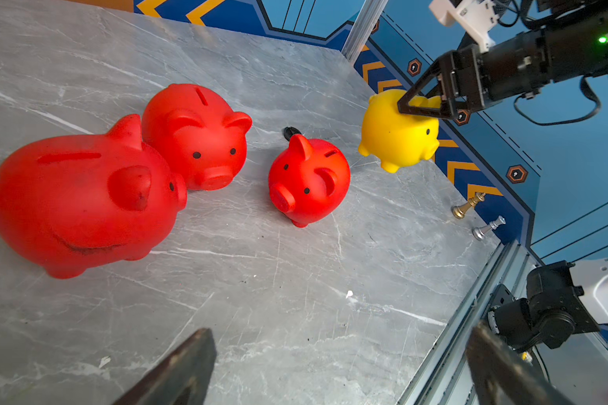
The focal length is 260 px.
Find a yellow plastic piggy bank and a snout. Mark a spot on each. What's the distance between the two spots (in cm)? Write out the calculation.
Yellow plastic piggy bank: at (400, 138), depth: about 36.3 cm
Snout: at (214, 177), depth: about 28.8 cm
Difference across the image: about 22.5 cm
Depth difference = 36.3 - 28.8 = 7.5 cm
Total distance = sqrt(difference across the image^2 + depth difference^2) = sqrt(22.5^2 + 7.5^2) = 23.7 cm
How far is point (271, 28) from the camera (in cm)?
68.0
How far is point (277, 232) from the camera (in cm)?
35.8
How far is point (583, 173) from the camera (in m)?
0.581
